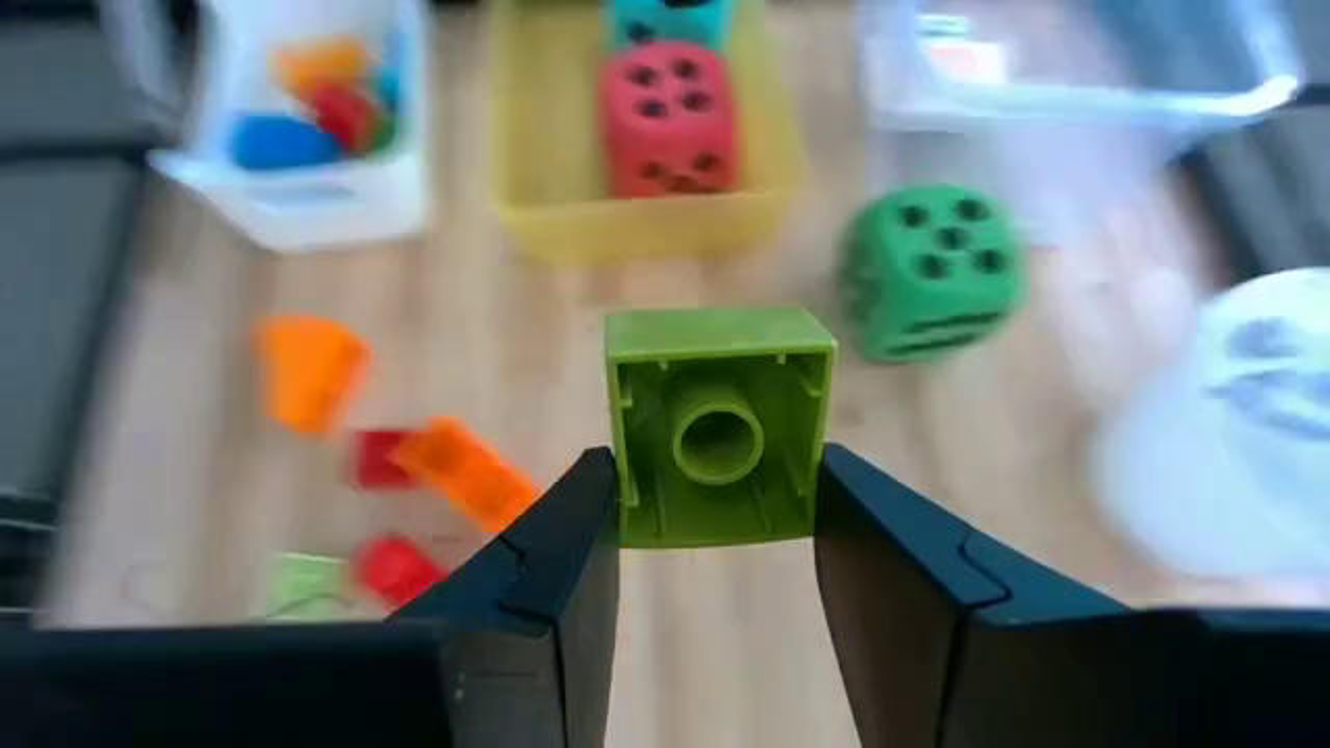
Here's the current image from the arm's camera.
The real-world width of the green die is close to 98 mm.
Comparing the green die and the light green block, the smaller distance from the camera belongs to the light green block.
